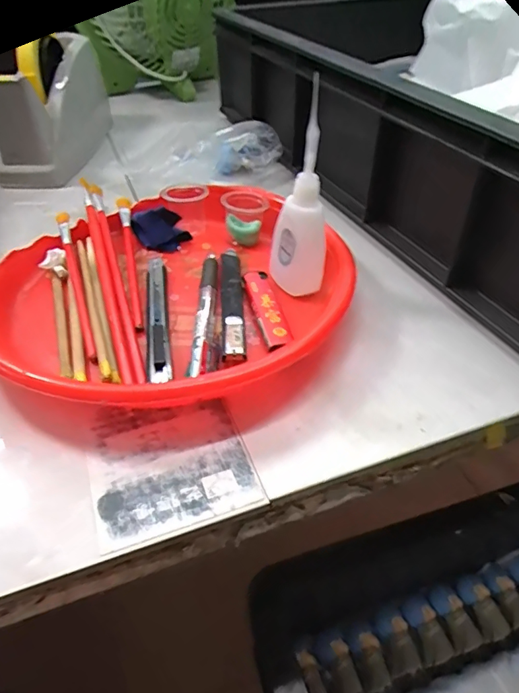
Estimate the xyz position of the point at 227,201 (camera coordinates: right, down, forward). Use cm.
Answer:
(-2.6, -11.7, 40.1)

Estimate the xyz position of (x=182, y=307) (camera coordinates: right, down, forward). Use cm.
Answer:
(-5.4, -2.8, 34.9)

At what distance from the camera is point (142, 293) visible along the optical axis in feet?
1.154

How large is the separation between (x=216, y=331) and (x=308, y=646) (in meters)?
0.281

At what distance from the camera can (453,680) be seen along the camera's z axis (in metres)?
0.389

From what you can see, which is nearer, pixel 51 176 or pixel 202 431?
pixel 202 431

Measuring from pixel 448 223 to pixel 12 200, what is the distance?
0.435 metres

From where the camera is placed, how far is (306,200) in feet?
1.084

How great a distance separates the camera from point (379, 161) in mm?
385

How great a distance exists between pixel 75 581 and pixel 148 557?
0.108ft

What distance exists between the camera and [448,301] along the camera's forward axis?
1.191 feet

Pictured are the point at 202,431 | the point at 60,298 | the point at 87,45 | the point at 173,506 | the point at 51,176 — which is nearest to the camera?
the point at 173,506

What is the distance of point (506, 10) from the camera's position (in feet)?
1.184

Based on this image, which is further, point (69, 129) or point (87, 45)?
point (87, 45)

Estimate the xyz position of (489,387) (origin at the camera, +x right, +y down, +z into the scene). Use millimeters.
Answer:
(136, 24, 294)

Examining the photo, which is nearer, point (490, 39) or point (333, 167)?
point (490, 39)

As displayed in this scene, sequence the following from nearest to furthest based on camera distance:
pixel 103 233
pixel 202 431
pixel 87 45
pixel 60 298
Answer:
pixel 202 431 → pixel 60 298 → pixel 103 233 → pixel 87 45

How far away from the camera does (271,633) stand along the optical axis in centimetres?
36.5

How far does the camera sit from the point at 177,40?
660 millimetres

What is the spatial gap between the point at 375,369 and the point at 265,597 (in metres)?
0.184

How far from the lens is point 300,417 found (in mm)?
282

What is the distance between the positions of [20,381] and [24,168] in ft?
1.106

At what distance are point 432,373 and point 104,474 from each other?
7.89 inches
